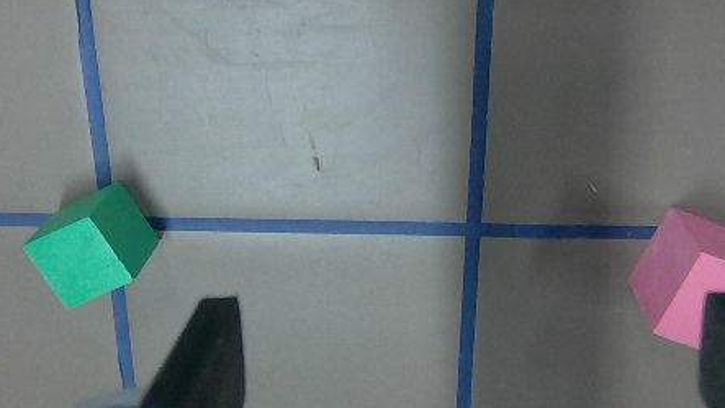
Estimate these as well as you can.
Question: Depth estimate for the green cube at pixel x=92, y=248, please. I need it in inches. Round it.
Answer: Approximately 18 inches.

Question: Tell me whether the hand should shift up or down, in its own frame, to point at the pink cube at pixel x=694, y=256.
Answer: Down.

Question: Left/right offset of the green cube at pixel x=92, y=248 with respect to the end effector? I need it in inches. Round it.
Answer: Left: 8 inches.

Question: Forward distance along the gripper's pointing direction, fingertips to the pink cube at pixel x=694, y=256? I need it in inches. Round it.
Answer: Approximately 11 inches.

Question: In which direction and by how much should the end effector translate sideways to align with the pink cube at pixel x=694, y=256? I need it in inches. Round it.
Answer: Right: 6 inches.

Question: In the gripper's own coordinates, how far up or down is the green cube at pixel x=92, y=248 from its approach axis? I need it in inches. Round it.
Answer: Down: 4 inches.

